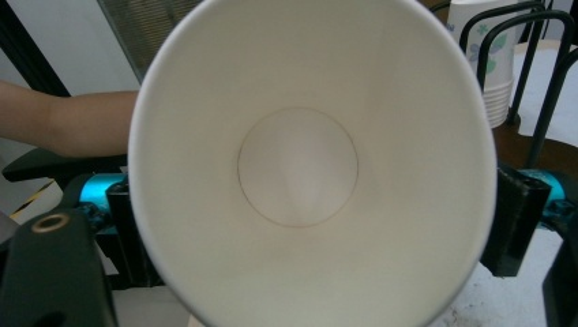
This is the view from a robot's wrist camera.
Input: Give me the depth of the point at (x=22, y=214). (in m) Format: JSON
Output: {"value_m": 1.74}
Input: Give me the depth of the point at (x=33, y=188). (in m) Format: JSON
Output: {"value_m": 1.87}
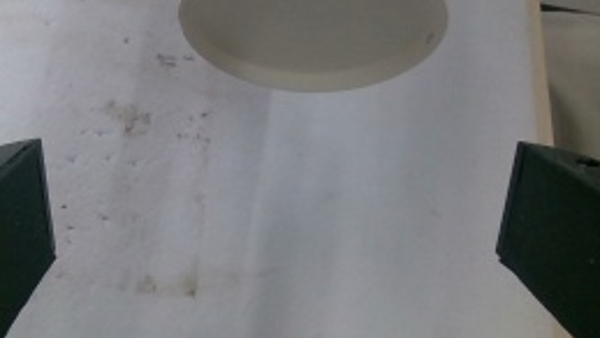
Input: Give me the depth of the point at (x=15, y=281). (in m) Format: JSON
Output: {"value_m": 0.08}
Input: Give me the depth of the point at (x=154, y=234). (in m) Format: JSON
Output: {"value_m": 0.20}
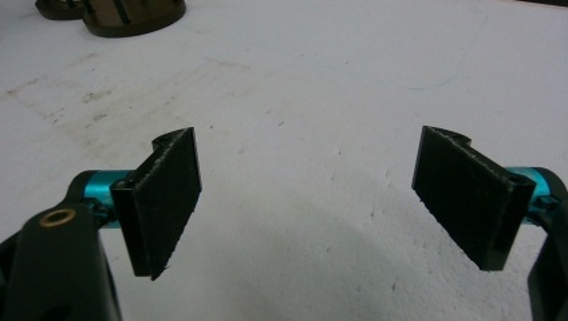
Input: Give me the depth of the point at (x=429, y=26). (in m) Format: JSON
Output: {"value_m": 0.27}
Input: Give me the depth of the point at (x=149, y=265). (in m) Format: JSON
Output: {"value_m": 0.07}
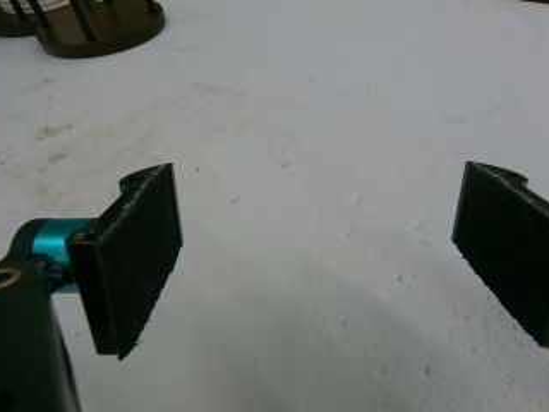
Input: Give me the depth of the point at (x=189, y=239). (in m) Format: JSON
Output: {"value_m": 0.16}
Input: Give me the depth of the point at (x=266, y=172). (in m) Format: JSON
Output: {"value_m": 0.18}
